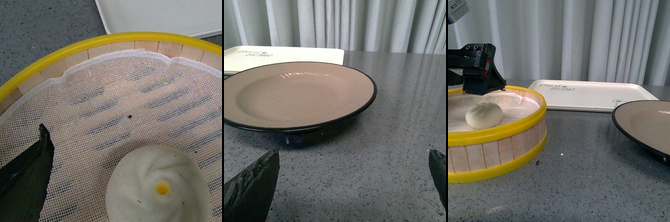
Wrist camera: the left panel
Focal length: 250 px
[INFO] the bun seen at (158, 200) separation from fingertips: 1.4 in
